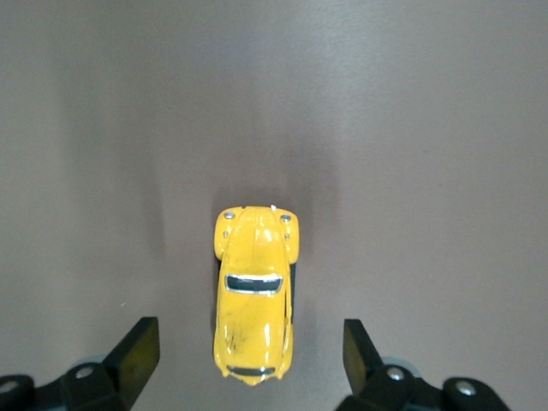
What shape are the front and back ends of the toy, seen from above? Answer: Rounded
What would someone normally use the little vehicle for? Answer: It is normally used as a toy to play with or as a model to display.
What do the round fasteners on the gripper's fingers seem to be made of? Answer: Shiny metal
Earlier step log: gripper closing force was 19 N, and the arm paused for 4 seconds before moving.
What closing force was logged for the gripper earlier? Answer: 19 N
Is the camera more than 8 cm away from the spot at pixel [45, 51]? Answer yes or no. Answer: Yes
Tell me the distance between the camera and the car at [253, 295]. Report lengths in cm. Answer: 16.8 cm
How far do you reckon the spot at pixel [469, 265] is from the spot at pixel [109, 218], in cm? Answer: 22.1 cm
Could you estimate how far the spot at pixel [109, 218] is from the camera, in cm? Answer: 19.8 cm
